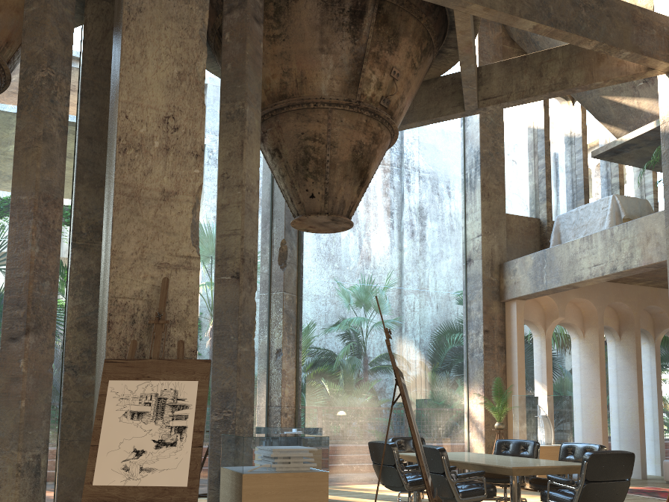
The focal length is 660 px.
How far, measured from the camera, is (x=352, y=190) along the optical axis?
8471mm

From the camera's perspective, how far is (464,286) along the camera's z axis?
47269 mm

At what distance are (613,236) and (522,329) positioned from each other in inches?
105

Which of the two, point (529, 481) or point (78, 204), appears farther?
point (78, 204)

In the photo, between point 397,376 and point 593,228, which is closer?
point 397,376

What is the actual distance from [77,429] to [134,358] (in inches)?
165

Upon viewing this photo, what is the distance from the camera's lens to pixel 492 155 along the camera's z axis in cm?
1287

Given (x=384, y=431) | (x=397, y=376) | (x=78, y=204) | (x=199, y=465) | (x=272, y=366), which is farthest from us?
(x=384, y=431)

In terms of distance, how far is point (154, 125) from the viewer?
16.2 ft

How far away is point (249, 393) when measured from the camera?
632 centimetres

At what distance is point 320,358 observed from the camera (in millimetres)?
49231

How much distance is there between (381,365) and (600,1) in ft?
145

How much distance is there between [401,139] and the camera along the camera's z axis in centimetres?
5725

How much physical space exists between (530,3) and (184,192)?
513cm

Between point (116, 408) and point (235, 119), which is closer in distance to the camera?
point (116, 408)

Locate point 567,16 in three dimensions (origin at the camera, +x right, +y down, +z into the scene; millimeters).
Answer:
(2752, -2748, 8169)

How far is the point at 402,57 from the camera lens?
840 cm

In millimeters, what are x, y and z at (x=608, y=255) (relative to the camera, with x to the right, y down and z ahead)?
(4127, 68, 9943)

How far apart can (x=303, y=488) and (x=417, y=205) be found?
5216 centimetres

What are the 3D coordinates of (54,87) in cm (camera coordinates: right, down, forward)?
(-254, -147, 623)

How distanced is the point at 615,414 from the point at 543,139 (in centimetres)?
4153

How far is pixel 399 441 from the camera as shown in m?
9.02

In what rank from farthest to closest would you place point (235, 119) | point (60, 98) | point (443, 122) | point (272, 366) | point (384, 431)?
point (384, 431)
point (443, 122)
point (272, 366)
point (235, 119)
point (60, 98)
